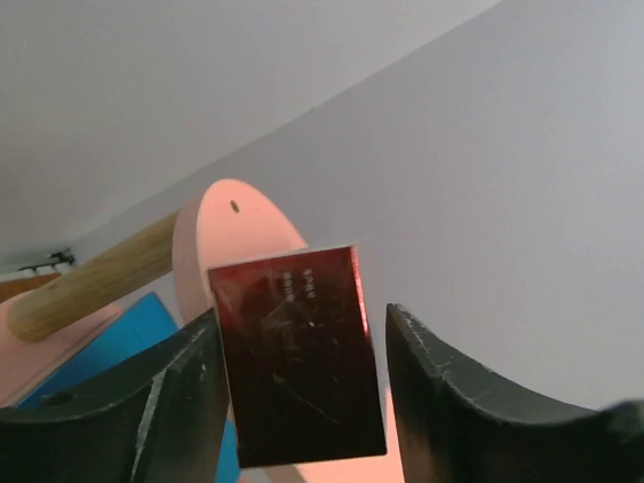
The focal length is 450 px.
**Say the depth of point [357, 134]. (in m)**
Around 0.541 m.

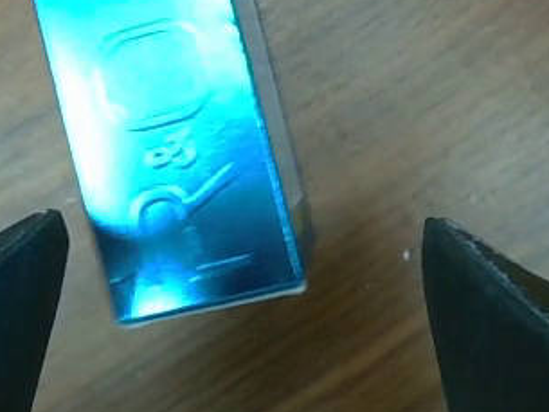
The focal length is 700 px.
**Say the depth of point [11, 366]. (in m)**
Around 0.128 m.

